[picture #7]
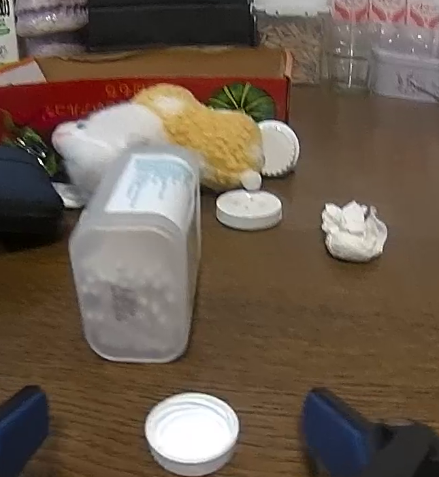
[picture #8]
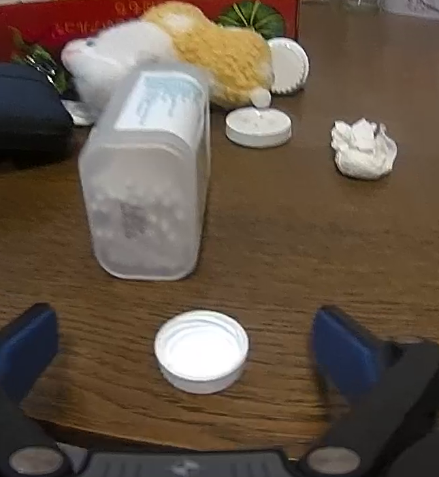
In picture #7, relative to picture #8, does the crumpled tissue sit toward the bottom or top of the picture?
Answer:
Bottom
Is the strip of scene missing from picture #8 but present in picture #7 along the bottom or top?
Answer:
Top
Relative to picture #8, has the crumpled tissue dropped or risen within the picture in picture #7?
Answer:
Dropped
